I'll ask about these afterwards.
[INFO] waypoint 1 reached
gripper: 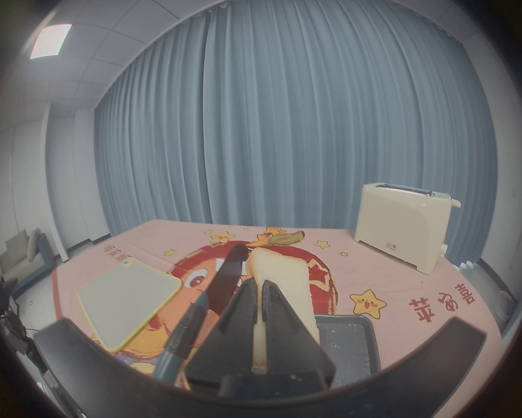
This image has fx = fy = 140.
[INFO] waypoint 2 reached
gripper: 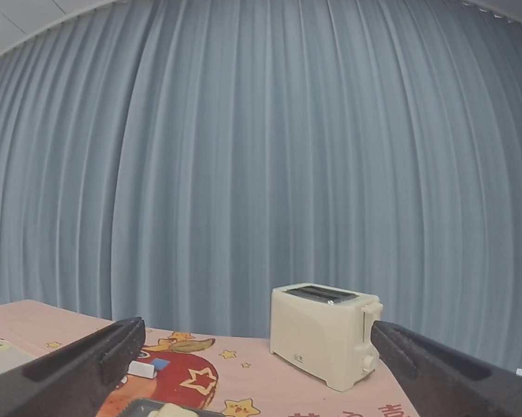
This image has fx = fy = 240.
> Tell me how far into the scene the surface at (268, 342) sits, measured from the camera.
58.9 cm
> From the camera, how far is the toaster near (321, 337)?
41.0 cm
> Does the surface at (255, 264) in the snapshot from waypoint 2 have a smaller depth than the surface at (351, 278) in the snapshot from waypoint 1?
no
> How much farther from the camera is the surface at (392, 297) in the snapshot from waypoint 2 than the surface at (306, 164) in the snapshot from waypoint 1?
20.6 cm
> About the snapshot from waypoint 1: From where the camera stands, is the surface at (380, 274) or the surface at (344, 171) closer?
the surface at (380, 274)
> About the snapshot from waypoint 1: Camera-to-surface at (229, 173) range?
99.8 cm
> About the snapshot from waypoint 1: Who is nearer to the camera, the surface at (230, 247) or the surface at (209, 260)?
the surface at (209, 260)
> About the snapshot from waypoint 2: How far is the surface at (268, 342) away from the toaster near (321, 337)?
23.0 cm
